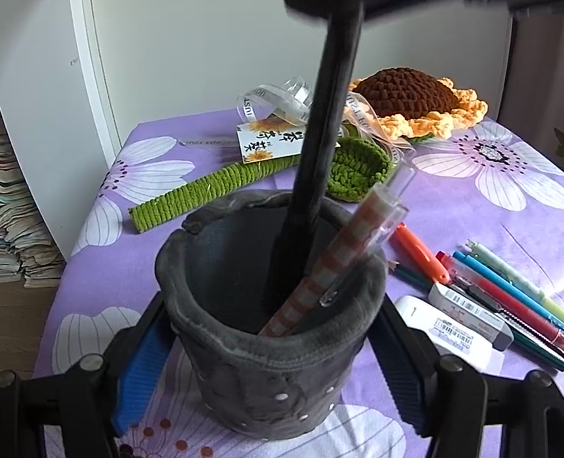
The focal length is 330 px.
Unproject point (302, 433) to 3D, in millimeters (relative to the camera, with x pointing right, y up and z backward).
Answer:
(10, -98, -135)

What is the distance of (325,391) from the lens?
105 mm

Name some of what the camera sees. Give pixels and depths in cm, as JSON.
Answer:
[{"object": "black marker", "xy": [317, 163], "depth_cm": 8.4}, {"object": "striped orange-and-white pen", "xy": [338, 260], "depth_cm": 8.9}, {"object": "purple flowered tablecloth", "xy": [515, 195], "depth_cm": 28.6}, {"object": "grey felt pen holder", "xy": [274, 345], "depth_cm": 7.6}, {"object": "crocheted sunflower", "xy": [413, 98], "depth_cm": 31.2}]

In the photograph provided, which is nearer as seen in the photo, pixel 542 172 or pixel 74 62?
pixel 542 172

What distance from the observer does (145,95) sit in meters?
0.607

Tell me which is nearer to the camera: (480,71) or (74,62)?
(74,62)

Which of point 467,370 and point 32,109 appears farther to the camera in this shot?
point 32,109

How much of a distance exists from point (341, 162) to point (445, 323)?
187 millimetres

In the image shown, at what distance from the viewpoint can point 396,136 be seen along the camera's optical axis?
29.5 cm

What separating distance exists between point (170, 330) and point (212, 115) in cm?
41.6

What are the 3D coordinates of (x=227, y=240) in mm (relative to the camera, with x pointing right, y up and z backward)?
(-20, -4, -122)

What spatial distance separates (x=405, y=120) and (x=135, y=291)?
29.0 centimetres

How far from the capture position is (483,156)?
0.353m

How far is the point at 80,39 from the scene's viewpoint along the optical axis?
457 mm

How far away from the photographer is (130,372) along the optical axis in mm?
73

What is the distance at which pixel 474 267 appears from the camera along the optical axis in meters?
0.205

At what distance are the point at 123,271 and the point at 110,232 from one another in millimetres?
55

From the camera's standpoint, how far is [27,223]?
2.411ft
